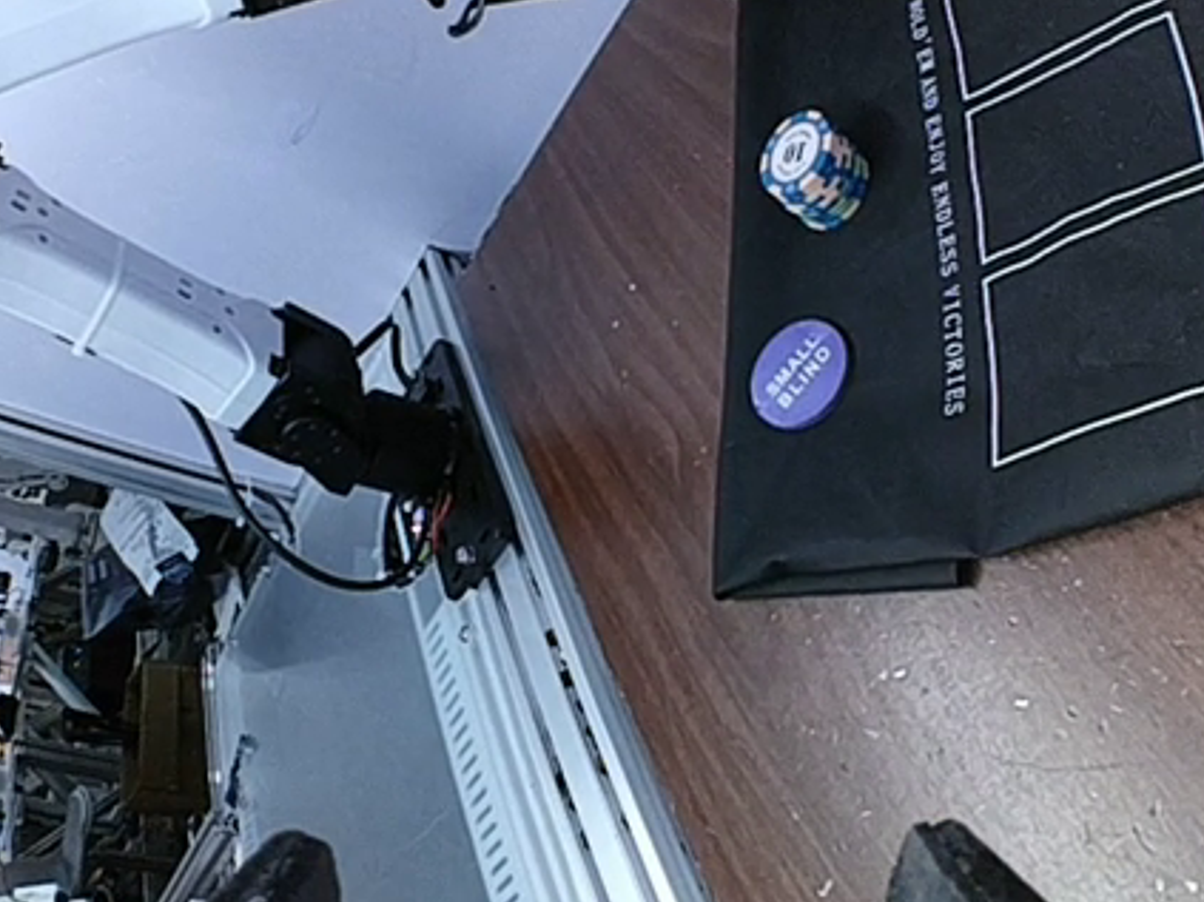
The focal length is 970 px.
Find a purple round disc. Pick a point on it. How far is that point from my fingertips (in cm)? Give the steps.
Where the fingertips would meet: at (614, 885), depth ≈ 9.2 cm
Purple round disc: at (798, 374), depth ≈ 38.7 cm
Forward = object depth - fingertip depth = 38.7 - 9.2 = 29.5 cm
Right of the fingertips ≈ 7.9 cm
Down from the fingertips ≈ -5.2 cm
Total distance = √(forward² + right² + down²) = √(29.5² + 7.9² + (-5.2)²) = 31.0 cm
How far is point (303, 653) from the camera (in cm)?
75.9
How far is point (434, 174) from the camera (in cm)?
72.8
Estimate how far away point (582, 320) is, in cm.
55.8
